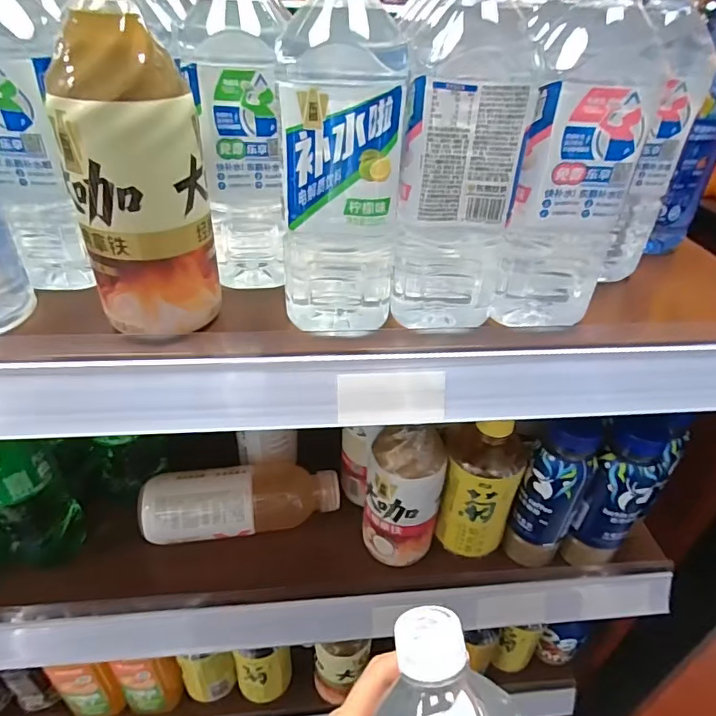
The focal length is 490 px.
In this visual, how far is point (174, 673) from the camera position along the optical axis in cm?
60.4

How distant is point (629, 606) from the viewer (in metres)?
0.492

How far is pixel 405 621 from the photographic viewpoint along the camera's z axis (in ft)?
0.727

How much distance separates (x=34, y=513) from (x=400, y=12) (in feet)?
1.513

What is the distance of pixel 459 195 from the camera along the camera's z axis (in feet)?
0.838

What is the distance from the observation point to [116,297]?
269 mm

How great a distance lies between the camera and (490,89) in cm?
22.8

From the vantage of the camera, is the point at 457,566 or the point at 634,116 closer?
the point at 634,116

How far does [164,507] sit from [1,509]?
0.411 feet

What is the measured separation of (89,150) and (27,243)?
149 millimetres

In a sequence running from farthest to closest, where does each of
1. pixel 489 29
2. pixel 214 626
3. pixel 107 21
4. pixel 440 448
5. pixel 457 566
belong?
pixel 214 626, pixel 457 566, pixel 440 448, pixel 489 29, pixel 107 21

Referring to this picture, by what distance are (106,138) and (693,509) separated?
1.960 feet

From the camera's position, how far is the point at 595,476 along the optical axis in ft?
1.379

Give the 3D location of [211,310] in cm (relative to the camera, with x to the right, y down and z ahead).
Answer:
(-8.8, -2.9, 29.5)

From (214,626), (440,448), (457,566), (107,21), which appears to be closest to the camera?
(107,21)

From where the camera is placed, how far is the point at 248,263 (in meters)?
0.349

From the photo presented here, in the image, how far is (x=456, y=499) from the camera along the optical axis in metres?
0.435

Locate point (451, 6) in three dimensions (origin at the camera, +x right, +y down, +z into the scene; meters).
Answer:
(0.044, -0.166, 0.232)

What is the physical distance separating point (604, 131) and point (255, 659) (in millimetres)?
630

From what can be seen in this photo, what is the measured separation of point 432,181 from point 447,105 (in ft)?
0.116

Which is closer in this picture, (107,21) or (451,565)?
(107,21)

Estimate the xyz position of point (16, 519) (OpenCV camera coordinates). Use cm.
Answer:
(-28.4, 13.5, 40.9)

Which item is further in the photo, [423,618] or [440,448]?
[440,448]
